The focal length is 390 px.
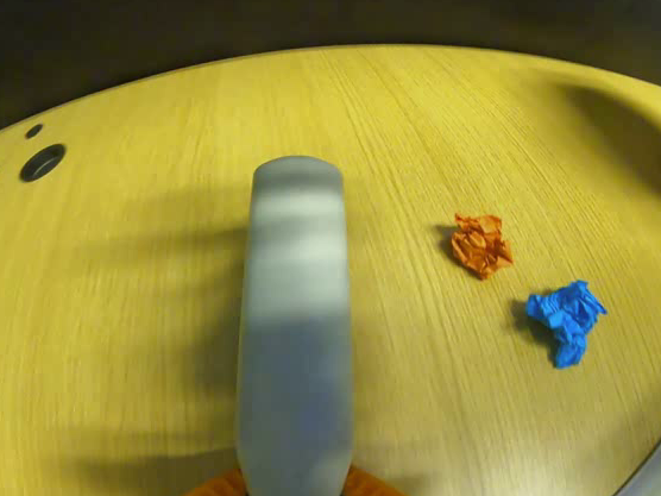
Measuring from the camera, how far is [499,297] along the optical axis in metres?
0.182

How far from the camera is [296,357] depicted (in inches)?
4.23

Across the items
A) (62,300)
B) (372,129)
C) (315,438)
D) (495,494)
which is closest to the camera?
(315,438)

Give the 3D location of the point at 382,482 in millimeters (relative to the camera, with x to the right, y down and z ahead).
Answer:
(21, 94, 112)

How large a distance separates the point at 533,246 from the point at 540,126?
14.1cm

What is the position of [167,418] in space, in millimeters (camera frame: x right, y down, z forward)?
(-75, 87, 146)

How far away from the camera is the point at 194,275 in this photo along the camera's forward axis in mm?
189

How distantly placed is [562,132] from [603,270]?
0.476ft

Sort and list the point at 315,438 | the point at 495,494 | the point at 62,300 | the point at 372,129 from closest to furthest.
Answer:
the point at 315,438 < the point at 495,494 < the point at 62,300 < the point at 372,129

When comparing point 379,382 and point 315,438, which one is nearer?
point 315,438

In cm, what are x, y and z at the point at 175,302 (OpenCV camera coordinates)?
(-7.9, 3.0, 18.0)

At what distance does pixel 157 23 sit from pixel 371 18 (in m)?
0.198

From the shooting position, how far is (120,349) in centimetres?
16.5

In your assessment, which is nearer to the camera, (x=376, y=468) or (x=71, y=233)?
(x=376, y=468)

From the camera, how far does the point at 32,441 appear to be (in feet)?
0.426

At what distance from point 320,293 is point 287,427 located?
0.159ft

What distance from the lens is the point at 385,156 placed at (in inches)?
9.36

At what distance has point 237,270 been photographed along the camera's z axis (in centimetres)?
19.1

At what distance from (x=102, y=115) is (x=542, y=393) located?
40.1cm

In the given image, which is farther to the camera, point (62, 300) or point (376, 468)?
point (62, 300)

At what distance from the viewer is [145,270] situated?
191 mm

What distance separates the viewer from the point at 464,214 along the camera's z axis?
0.211 m

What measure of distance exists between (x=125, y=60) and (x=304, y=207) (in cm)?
31.0
